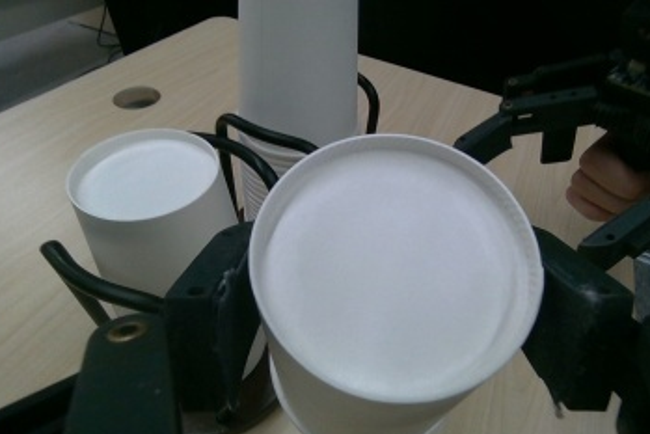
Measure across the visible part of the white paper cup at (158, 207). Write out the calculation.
Real span: about 5.2 cm
Opposite edges: (87, 236), (223, 182)
Span in pixels = sqrt((223 - 87)^2 + (236 - 182)^2) = 146 px
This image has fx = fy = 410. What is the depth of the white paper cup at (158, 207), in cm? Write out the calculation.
Depth = focal length * real span / span in pixels = 410 * 5.2 / 146 = 14.6 cm
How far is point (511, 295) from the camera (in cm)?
7.5
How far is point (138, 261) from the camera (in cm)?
14.7
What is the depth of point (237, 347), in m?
0.078
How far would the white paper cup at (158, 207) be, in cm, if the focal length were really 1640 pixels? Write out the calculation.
Depth = focal length * real span / span in pixels = 1640 * 5.2 / 146 = 58.4 cm
